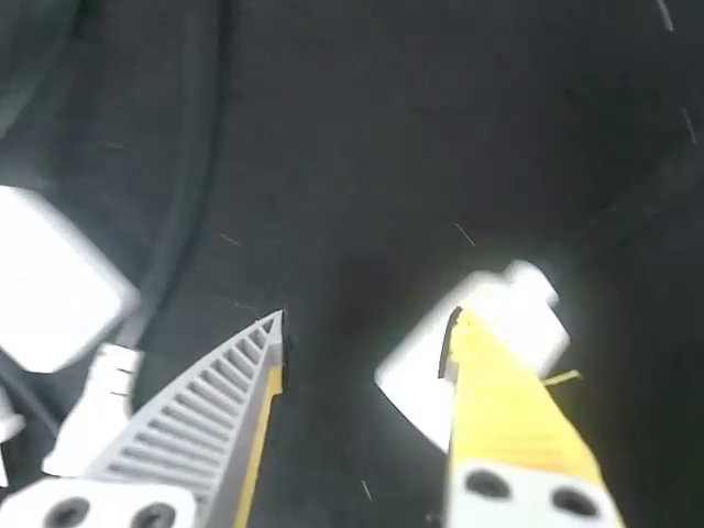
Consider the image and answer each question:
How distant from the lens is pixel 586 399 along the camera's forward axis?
16.3cm

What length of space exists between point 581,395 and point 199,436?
0.128 metres

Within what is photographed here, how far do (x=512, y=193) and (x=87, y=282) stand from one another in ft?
0.438

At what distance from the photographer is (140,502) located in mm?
69

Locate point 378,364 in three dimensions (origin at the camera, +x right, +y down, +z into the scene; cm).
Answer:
(1.3, 3.4, 15.9)

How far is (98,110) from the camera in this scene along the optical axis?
15.2 centimetres

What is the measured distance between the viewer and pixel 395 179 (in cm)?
15.7

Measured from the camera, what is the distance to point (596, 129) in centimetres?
16.0

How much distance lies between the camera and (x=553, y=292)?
0.160 metres

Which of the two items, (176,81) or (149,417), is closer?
(149,417)

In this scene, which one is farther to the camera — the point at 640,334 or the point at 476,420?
the point at 640,334

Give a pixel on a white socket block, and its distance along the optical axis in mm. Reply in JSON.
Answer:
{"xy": [50, 293], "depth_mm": 151}

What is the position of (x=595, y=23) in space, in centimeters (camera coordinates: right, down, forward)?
(8.1, -7.4, 15.9)

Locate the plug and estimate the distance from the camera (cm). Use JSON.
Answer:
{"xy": [513, 314], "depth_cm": 16.0}

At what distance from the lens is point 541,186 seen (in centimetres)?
15.9

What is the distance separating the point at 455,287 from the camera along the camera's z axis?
6.28 inches

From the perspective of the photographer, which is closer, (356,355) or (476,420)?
(476,420)

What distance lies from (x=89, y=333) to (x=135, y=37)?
90 mm

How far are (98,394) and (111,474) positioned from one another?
80mm
